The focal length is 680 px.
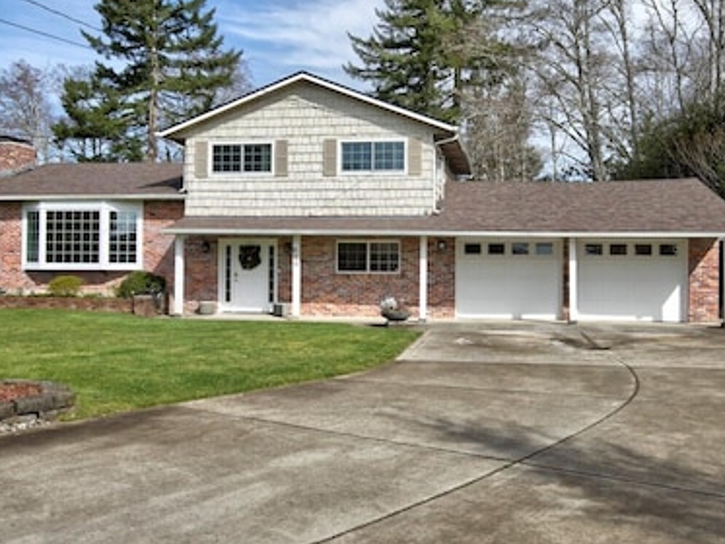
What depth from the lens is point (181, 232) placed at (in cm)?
1761

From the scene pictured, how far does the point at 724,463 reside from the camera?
5.14 meters

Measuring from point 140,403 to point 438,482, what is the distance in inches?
162

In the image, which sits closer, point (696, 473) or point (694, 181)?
point (696, 473)

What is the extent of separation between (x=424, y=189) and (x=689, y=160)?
13.0m

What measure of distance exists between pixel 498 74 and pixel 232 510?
30.2m

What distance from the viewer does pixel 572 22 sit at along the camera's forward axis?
29.6m

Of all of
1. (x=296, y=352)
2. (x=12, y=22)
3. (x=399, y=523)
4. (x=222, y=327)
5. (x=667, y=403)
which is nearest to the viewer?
(x=399, y=523)

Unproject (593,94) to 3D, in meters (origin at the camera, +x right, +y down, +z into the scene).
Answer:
(10.52, -8.08, 29.85)

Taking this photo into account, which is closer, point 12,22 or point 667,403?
point 667,403

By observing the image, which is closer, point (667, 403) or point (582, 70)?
point (667, 403)

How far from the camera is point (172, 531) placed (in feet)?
13.4

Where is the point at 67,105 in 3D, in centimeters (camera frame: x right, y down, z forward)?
(-1467, -833, 3476)

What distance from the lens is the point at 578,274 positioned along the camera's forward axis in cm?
1738

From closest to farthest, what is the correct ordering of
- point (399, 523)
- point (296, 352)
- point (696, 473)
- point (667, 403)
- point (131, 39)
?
point (399, 523)
point (696, 473)
point (667, 403)
point (296, 352)
point (131, 39)

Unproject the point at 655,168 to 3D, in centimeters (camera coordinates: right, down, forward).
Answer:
(1198, -425, 2670)

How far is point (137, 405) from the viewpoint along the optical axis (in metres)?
7.61

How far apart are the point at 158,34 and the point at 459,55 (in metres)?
15.9

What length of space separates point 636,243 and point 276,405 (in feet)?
41.5

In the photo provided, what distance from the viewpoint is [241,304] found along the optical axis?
62.5 ft

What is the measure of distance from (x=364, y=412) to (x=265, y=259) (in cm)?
1227

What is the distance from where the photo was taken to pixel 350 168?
18279mm

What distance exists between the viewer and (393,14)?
3430 centimetres
